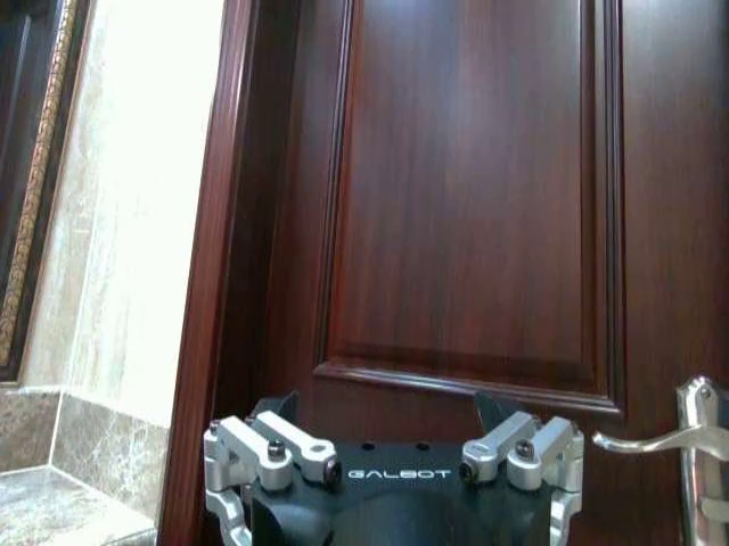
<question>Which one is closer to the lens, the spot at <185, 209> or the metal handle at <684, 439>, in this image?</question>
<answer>metal handle at <684, 439></answer>
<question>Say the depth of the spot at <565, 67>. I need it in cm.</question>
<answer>51.8</answer>
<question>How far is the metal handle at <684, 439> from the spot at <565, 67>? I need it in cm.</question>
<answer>37.7</answer>
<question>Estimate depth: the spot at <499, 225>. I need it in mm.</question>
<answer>525</answer>
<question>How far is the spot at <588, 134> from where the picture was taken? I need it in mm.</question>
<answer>489</answer>
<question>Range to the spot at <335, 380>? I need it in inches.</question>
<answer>23.8</answer>
